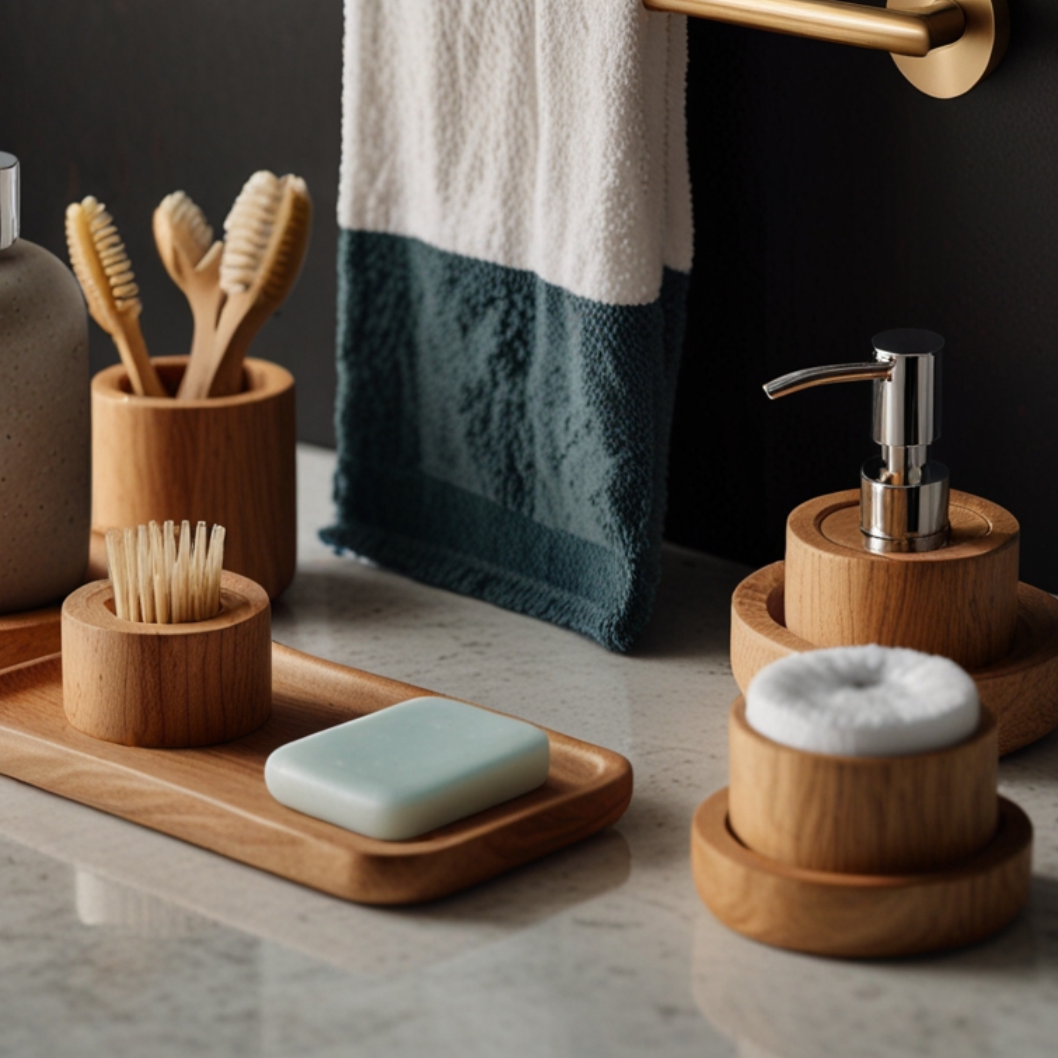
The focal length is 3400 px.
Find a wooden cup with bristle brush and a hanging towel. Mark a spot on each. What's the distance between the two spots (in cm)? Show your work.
Wooden cup with bristle brush: pixel (201, 393), depth ≈ 116.4 cm
Hanging towel: pixel (510, 202), depth ≈ 114.3 cm
Offset in the image plane ≈ 12.3 cm
Depth offset = 116.4 - 114.3 = 2.1 cm
Total distance = √(offset in the image plane² + depth offset²) = √(12.3² + 2.1²) = 12.5 cm
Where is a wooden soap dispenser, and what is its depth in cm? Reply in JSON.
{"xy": [910, 559], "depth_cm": 101.7}
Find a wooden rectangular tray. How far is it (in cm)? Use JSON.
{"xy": [244, 800], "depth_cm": 99.1}
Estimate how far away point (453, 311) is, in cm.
117.1
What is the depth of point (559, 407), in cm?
114.5
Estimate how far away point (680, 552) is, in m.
1.217
